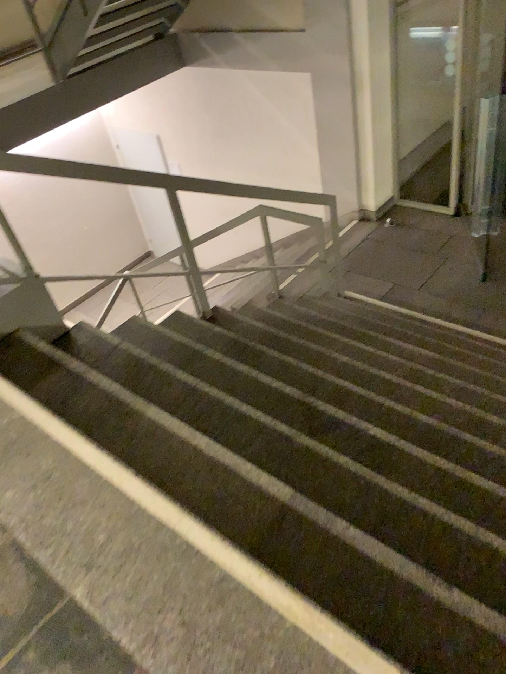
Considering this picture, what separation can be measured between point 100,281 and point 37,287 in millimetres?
321

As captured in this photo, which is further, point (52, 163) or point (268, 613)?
point (52, 163)

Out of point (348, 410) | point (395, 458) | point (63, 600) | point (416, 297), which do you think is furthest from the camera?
point (416, 297)

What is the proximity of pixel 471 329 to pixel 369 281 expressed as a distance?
117cm

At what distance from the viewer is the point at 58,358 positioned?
237cm

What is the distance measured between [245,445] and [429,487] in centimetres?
65

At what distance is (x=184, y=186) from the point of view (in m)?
2.90

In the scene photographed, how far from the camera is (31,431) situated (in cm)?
183

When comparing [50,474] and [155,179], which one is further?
[155,179]

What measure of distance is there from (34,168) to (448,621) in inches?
88.3

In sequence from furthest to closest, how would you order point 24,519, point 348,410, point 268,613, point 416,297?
point 416,297
point 348,410
point 24,519
point 268,613

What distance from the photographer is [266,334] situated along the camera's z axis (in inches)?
126

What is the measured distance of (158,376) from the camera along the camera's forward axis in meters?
2.41

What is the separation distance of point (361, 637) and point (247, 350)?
69.3 inches

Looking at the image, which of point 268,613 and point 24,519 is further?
point 24,519

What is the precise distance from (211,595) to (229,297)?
310 centimetres

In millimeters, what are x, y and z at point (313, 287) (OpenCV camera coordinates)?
(489, -339, 4422)

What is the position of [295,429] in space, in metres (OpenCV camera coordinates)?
(0.17, 0.38, 2.14)

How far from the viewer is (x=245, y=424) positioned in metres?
2.14

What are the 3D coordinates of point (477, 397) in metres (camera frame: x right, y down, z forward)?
(1.10, 0.33, 2.74)

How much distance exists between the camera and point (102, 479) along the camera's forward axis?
5.32ft

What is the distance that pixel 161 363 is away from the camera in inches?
98.5

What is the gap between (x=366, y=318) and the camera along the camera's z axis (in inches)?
153
